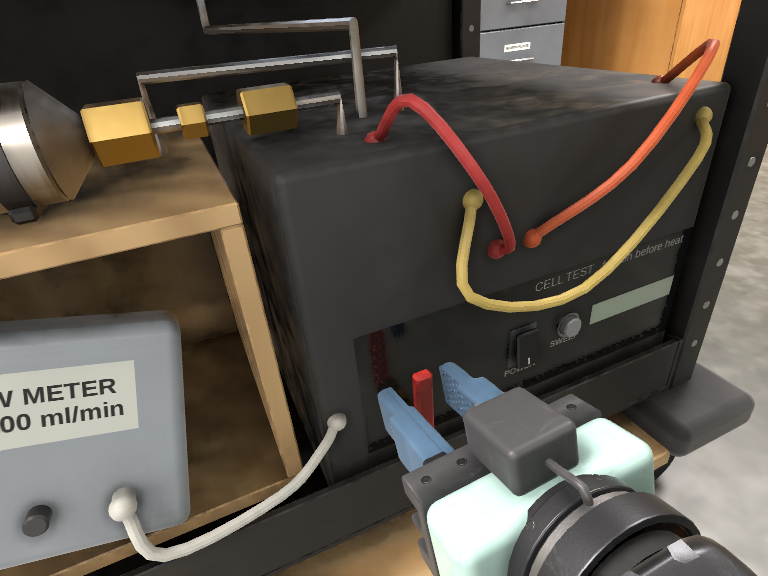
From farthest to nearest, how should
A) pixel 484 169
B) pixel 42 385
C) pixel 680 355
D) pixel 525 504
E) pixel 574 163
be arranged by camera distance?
pixel 680 355 → pixel 574 163 → pixel 484 169 → pixel 42 385 → pixel 525 504

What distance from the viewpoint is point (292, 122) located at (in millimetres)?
287

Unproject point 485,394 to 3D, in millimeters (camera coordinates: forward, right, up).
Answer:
(268, 57, -59)

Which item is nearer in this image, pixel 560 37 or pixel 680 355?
pixel 680 355

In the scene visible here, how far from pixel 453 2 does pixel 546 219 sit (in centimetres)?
45.8

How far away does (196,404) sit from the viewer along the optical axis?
0.420m

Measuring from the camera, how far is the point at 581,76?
0.430 m

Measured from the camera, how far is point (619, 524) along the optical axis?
0.153m

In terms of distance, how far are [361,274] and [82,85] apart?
1.451 feet

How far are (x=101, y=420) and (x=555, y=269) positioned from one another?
31.5 cm

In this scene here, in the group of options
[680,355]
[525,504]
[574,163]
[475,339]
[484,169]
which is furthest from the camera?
[680,355]

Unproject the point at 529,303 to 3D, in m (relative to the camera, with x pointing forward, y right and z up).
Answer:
(0.315, 0.095, -0.010)

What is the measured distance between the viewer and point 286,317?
1.179 feet

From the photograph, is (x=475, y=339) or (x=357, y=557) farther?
(x=357, y=557)

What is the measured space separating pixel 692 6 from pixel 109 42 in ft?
6.997

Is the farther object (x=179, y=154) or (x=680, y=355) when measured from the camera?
(x=680, y=355)

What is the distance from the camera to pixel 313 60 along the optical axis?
33.2cm

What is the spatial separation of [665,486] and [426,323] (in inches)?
17.92

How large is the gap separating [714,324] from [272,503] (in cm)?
84.7

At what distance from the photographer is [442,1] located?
0.643m

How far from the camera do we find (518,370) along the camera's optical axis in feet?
1.316

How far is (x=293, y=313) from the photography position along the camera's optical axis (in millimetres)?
318

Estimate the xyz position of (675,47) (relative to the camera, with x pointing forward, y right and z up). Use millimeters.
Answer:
(1897, 1148, 948)
